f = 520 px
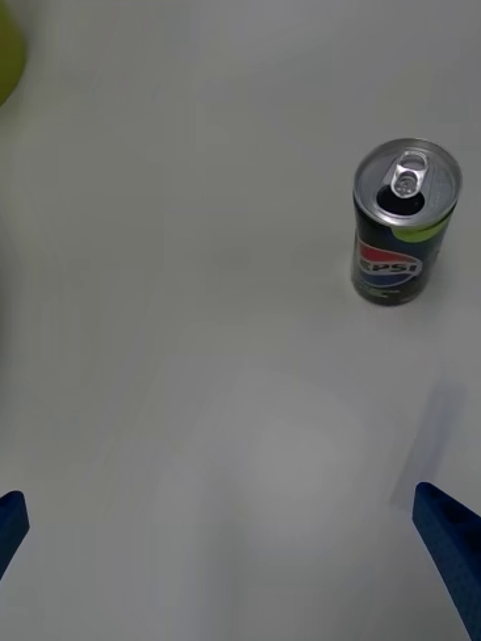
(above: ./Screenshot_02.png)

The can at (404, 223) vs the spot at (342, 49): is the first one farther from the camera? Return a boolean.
false

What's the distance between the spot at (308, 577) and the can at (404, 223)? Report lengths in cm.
Just about 20.7 cm.

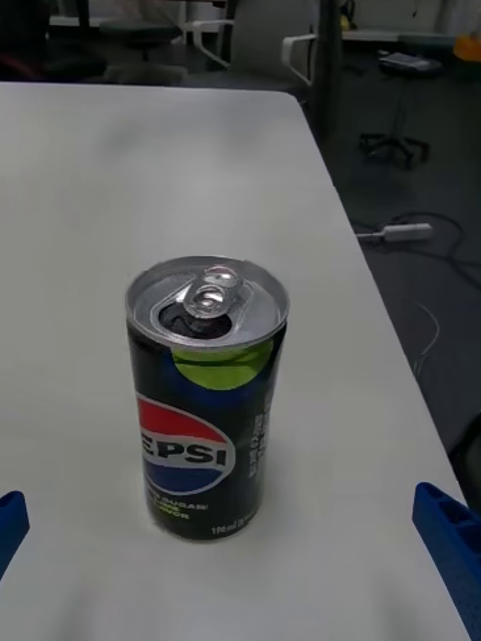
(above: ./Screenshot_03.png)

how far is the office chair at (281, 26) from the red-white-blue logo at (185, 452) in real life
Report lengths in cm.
Roughly 262.3 cm.

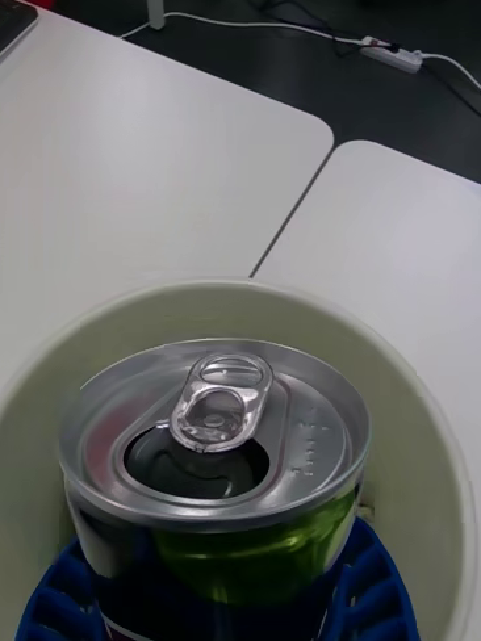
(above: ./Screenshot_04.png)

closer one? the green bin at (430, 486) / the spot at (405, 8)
The closer one is the green bin at (430, 486).

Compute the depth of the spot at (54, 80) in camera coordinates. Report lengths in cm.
66.9 cm.

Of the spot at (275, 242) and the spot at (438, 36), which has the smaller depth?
The spot at (275, 242), by the look of it.

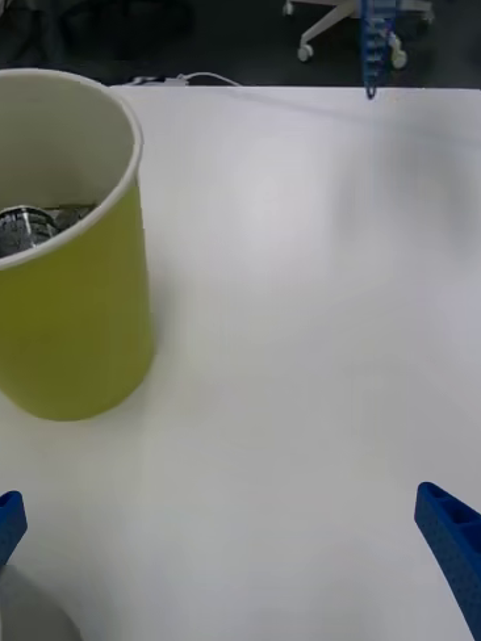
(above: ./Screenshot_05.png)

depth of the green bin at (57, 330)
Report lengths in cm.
35.8 cm, roughly.

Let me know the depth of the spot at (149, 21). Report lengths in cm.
The camera is 268.4 cm from the spot at (149, 21).

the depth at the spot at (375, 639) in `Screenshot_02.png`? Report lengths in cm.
It's 27.9 cm away.

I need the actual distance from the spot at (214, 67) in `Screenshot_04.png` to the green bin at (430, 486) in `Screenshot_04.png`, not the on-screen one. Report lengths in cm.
I get 206.9 cm.

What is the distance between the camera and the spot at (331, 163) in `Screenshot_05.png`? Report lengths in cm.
About 67.9 cm.

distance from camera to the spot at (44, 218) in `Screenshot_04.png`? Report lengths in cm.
Its depth is about 55.7 cm.

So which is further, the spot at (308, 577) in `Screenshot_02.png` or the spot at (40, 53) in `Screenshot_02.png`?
The spot at (40, 53) in `Screenshot_02.png` lies farther out.

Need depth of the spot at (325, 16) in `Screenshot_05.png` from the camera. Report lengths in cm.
Close to 237.9 cm.

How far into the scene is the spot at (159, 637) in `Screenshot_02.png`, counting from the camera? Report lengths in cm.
Roughly 29.9 cm.

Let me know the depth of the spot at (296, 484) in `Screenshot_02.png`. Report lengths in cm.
Somewhere near 31.7 cm.

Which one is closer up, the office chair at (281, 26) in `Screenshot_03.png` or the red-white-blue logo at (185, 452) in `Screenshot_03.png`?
The nearer one is the red-white-blue logo.

